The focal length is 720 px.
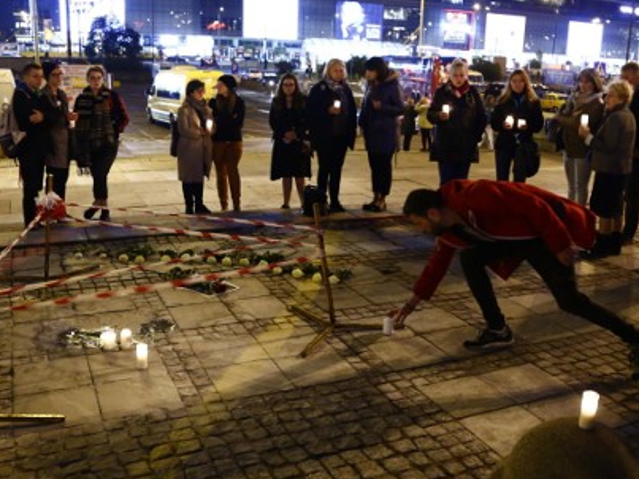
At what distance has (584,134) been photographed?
8718 millimetres

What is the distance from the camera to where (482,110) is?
9.53 metres

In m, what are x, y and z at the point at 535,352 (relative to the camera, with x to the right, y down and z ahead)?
(1.73, 0.91, 5.72)

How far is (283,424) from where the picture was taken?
15.0 ft

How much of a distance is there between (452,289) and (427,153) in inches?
467

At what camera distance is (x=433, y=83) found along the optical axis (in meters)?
25.8

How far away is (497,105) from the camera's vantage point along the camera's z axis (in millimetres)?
9664

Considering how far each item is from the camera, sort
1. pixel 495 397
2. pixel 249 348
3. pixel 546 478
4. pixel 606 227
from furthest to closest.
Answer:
pixel 606 227, pixel 249 348, pixel 495 397, pixel 546 478

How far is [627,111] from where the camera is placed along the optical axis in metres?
7.80

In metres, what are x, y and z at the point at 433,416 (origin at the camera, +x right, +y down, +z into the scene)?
(0.74, 1.15, 4.67)

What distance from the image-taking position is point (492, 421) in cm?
462

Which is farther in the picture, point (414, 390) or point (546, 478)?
point (414, 390)

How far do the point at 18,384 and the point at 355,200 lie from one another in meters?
7.33

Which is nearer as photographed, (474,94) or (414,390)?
(414,390)

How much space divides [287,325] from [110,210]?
4.60 meters

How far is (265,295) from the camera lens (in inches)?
280

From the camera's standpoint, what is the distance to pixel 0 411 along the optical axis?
4.77 m

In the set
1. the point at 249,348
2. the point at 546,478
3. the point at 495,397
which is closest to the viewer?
the point at 546,478

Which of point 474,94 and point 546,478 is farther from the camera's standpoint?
point 474,94

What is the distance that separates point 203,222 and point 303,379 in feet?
15.5

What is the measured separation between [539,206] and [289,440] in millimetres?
2181

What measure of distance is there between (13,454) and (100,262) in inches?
161

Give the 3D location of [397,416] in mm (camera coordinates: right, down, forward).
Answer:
(506, 1148, 4676)
